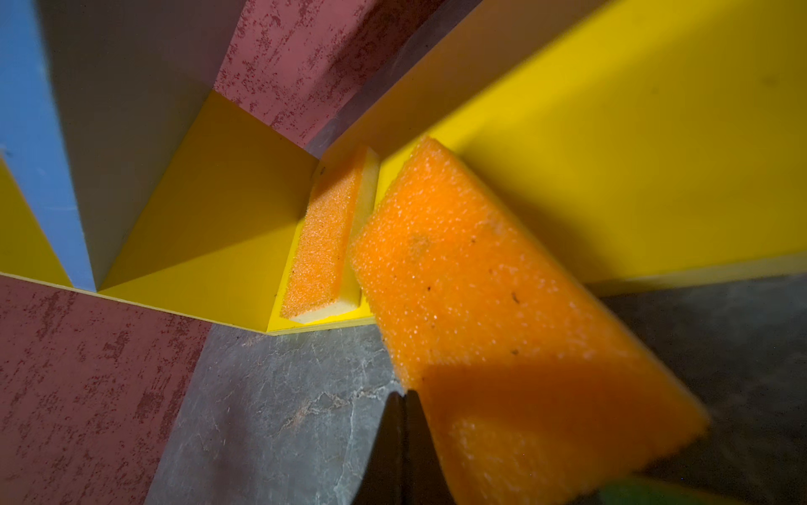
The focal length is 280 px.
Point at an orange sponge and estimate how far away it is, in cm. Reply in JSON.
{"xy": [323, 293], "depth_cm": 16.7}
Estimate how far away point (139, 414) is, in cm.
46.0
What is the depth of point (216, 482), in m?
0.255
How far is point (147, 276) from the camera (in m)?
0.217
